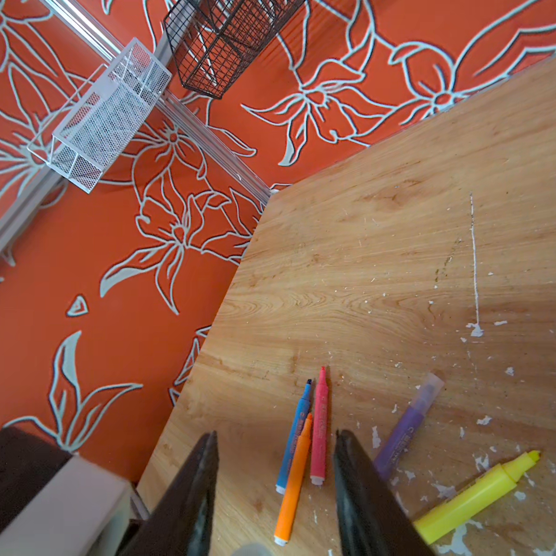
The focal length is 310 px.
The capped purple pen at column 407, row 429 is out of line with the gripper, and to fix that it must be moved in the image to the left.
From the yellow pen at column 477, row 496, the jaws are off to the left as seen in the photo.
